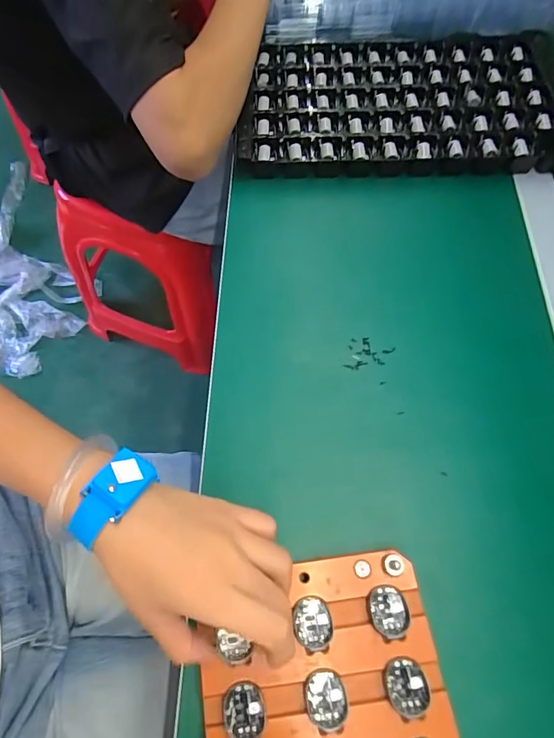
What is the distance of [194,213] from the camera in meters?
0.682

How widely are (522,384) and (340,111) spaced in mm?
334

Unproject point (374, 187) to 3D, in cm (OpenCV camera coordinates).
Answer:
(9.9, -19.1, 47.6)

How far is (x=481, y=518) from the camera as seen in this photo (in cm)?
36.4

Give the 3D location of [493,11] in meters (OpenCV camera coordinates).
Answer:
(0.255, -0.427, 0.539)

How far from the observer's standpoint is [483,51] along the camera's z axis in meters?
0.527

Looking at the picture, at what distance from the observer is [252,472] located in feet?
1.226

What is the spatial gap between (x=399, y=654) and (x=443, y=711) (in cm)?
3.7

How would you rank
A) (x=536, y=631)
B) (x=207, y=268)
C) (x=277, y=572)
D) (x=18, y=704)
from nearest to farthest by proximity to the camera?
(x=277, y=572), (x=536, y=631), (x=18, y=704), (x=207, y=268)

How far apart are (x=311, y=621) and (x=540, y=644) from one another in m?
0.150

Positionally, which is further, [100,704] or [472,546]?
[100,704]

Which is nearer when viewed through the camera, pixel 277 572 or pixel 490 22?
pixel 277 572

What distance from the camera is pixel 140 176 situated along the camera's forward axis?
0.613 m

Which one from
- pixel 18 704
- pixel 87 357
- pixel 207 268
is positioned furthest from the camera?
pixel 87 357

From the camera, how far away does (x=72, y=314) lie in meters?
1.151

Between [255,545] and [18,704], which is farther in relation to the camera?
[18,704]

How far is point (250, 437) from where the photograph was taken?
37.9 cm

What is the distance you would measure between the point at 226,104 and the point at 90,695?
0.520 metres

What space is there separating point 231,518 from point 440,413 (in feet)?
0.642

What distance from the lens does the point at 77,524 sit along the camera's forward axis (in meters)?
0.265

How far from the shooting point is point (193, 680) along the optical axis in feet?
1.018

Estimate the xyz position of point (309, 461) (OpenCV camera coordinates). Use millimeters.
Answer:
(24, 72, 380)

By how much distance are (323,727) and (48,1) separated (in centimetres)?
61.9
